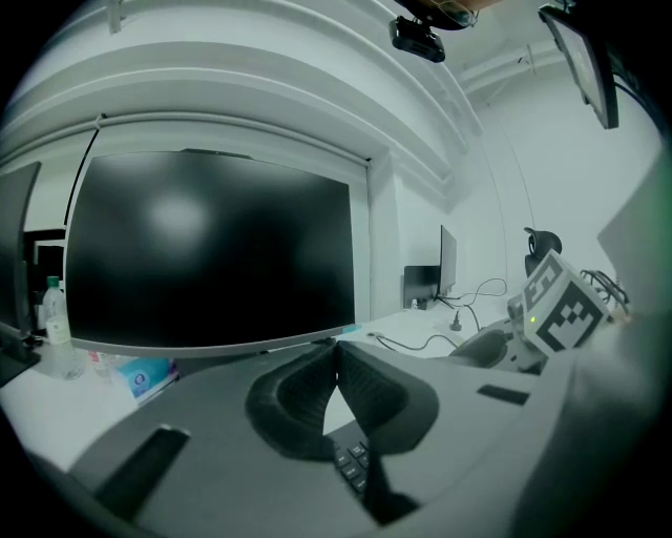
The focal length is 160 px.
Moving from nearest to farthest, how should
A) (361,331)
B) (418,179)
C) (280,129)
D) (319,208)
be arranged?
(319,208)
(361,331)
(280,129)
(418,179)

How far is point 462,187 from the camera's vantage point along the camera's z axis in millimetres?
1245

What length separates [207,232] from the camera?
7.26 inches

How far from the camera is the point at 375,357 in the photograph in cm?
7.3

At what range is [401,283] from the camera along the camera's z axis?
848 mm

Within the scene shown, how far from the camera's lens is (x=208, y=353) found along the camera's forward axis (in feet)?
0.561

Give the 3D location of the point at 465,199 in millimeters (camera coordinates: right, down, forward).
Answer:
(1277, -666, 1236)

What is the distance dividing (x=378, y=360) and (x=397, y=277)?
867 millimetres

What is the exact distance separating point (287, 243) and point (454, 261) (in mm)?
1255

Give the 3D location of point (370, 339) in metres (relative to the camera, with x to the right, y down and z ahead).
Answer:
(0.113, 0.244, 0.493)

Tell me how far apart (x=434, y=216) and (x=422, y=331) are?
107.1 cm

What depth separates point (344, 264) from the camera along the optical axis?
0.308m

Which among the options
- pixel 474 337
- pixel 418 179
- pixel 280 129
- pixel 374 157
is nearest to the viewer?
pixel 474 337

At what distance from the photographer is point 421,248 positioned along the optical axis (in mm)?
1023

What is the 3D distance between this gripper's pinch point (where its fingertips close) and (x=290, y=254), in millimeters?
178

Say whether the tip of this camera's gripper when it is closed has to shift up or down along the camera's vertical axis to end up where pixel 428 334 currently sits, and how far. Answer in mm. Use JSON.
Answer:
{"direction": "down", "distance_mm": 192}

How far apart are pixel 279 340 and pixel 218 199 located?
237 mm

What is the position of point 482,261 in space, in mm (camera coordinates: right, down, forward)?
(1334, -49, 1141)

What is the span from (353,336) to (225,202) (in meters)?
0.520

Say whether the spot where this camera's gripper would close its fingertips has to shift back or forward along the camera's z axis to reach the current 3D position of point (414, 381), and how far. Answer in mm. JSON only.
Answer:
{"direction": "back", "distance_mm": 61}

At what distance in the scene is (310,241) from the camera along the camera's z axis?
0.271m

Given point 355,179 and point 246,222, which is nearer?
point 246,222

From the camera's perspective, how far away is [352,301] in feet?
1.019

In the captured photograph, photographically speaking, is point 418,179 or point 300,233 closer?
point 300,233

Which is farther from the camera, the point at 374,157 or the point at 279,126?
the point at 374,157

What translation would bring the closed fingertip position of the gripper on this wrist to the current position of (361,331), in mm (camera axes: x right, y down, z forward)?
(89, 193, 461)

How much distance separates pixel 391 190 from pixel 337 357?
3.359 ft
